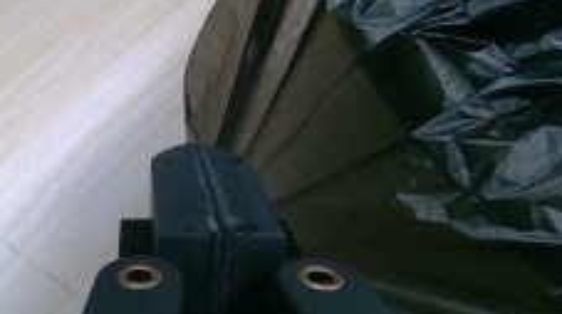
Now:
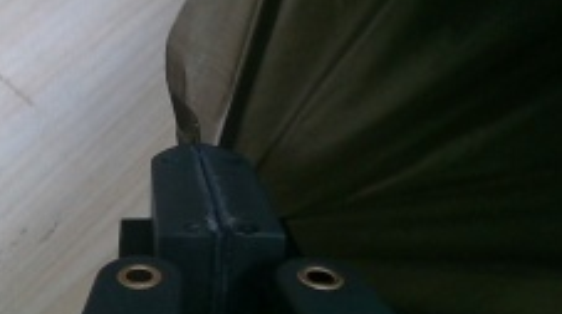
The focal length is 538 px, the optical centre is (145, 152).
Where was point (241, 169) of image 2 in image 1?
on the gripper
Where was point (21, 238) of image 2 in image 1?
out of view
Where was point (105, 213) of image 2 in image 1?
out of view
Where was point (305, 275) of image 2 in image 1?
on the gripper
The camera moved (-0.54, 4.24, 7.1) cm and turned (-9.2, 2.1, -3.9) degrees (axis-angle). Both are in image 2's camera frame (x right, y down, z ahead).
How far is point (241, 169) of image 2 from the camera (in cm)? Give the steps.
In image 1: it moves with the camera, so can't triangulate
Depth ≈ 11.2 cm
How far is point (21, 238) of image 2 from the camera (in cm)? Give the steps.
In image 1: out of view, so can't triangulate
Depth ≈ 17.4 cm
